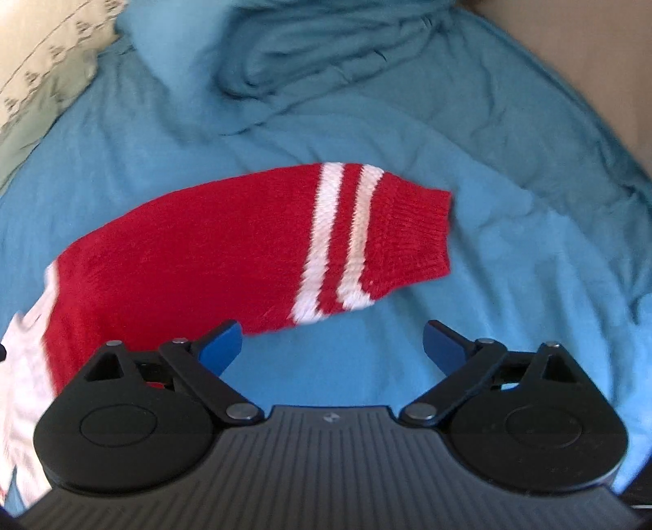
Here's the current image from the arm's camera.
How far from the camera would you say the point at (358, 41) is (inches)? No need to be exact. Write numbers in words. Thirteen inches.
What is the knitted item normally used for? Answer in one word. Wearing
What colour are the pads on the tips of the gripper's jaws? Dark blue
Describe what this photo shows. A knitted garment sleeve with two pale stripes near its cuff lies across rumpled fabric that looks like bedding. The black jaws of a gripper reach in from the bottom of the photo. Other pieces of fabric can be seen in the upper corners.
